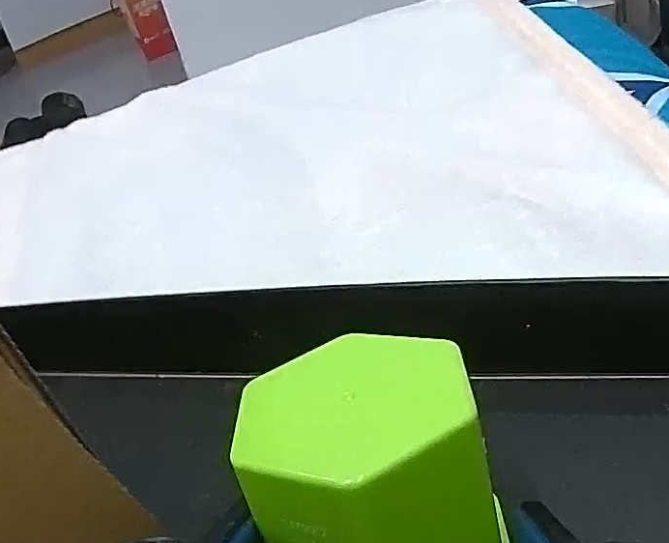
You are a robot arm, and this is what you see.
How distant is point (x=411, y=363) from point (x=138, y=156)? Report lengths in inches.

Roughly 12.5 inches

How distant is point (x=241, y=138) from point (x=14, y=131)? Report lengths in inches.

Roughly 61.6 inches

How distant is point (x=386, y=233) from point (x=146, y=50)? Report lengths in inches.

Roughly 75.4 inches

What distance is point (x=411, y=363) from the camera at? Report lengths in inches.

Roughly 4.8 inches

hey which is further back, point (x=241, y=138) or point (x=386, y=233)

Point (x=241, y=138)

